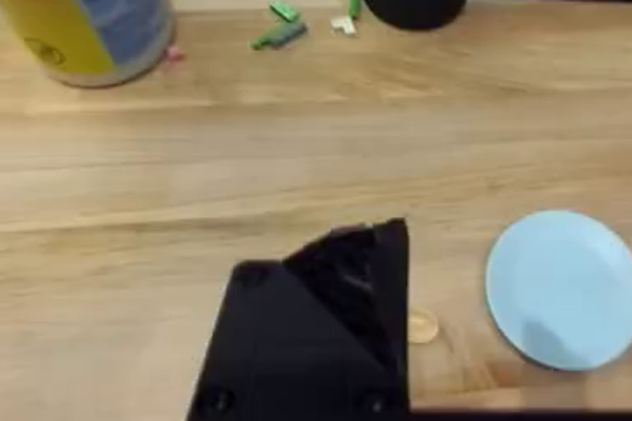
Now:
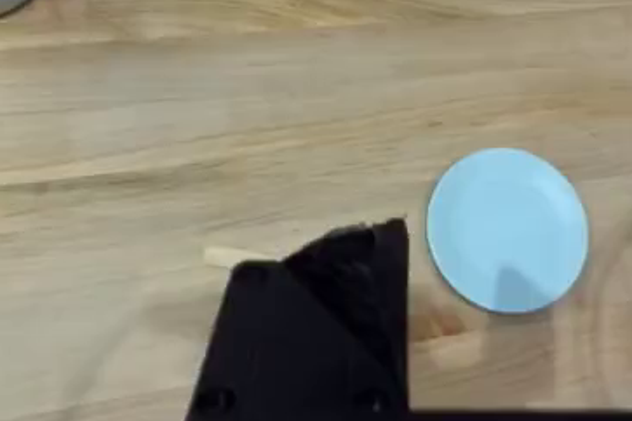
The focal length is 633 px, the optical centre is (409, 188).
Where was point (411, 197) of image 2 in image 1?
[470, 252]
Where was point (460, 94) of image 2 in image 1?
[521, 161]
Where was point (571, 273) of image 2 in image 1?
[629, 335]
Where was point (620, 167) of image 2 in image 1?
out of view
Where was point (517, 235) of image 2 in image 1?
[575, 295]
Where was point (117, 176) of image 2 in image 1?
[207, 221]
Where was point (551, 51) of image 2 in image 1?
[609, 124]
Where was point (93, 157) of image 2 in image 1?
[188, 203]
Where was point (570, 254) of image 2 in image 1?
[628, 316]
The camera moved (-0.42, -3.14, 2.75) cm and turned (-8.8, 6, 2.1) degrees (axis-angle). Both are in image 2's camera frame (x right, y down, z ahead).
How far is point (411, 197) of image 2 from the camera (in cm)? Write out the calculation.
Match in image 1: (470, 252)
Lens distortion: small
Corrected for the turn = (470, 252) rotated by (8.8, -6, -2.1) degrees = (404, 153)
Disparity in y = 153 - 197 = -44 px
Pixels from centre = 153 - 188 = -35 px
Depth = (focal length × move down - pixels from centre × move ahead) / disparity = (633 × (-3.14) - (-35) × 2.75) / (-44) = (-1987.62 - (-96.25)) / (-44) = -1891.37 / (-44) = 43.0 cm
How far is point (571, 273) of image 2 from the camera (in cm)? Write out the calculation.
Match in image 1: (629, 335)
Lens distortion: small
Corrected for the turn = (629, 335) rotated by (8.8, -6, -2.1) degrees = (556, 226)
Disparity in y = 226 - 273 = -47 px
Pixels from centre = 226 - 188 = 38 px
Depth = (focal length × move down - pixels from centre × move ahead) / disparity = (633 × (-3.14) - 38 × 2.75) / (-47) = (-1987.62 - 104.5) / (-47) = -2092.12 / (-47) = 44.5 cm
